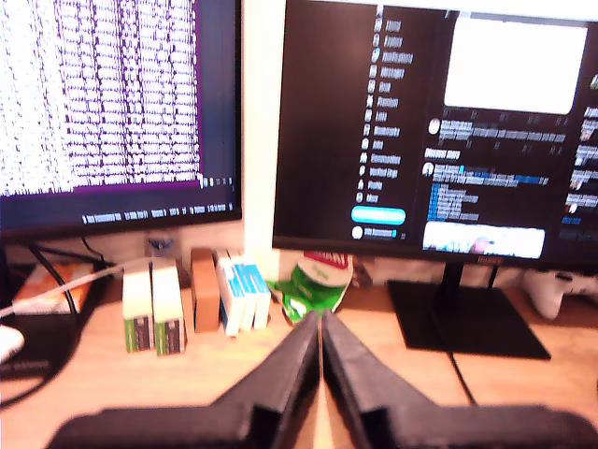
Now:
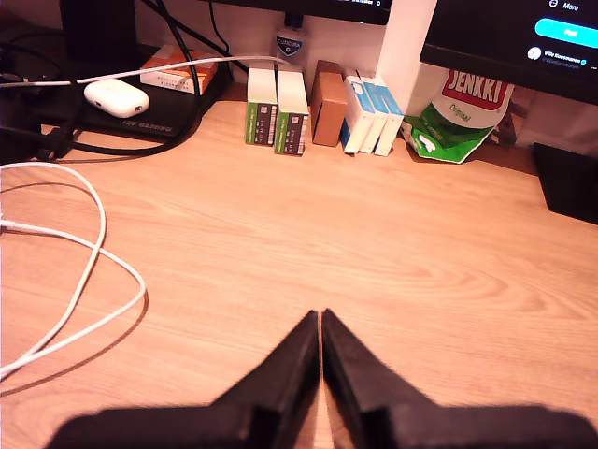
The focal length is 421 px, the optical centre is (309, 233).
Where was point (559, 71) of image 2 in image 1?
[380, 242]
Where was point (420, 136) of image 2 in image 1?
[292, 301]
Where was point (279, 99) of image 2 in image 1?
[154, 307]
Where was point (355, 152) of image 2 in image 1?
[236, 333]
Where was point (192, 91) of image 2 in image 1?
[68, 311]
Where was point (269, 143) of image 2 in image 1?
[151, 346]
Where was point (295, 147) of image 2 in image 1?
[177, 345]
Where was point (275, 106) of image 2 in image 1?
[150, 316]
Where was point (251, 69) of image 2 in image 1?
[126, 277]
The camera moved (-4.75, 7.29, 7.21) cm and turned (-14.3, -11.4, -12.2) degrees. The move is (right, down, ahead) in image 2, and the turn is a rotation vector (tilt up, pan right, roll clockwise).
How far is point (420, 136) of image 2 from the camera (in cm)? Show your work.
Same point in image 1: (292, 301)
Lens distortion: small
Corrected for the turn = (292, 301) rotated by (14.3, 11.4, 12.2) degrees = (373, 200)
Parallax in y = 200 - 136 = 64 px
Pixels from centre = 200 - 233 = -33 px
Depth = (focal length · move down - pixels from centre · move ahead) / parallax = (421 · 7.29 - (-33) · 7.21) / 64 = (3069.09 - (-237.93)) / 64 = 3307.02 / 64 = 51.7 cm
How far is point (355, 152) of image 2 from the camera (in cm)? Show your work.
Same point in image 1: (236, 333)
Lens distortion: small
Corrected for the turn = (236, 333) rotated by (14.3, 11.4, 12.2) degrees = (313, 218)
Parallax in y = 218 - 152 = 66 px
Pixels from centre = 218 - 233 = -15 px
Depth = (focal length · move down - pixels from centre · move ahead) / parallax = (421 · 7.29 - (-15) · 7.21) / 66 = (3069.09 - (-108.15)) / 66 = 3177.24 / 66 = 48.1 cm
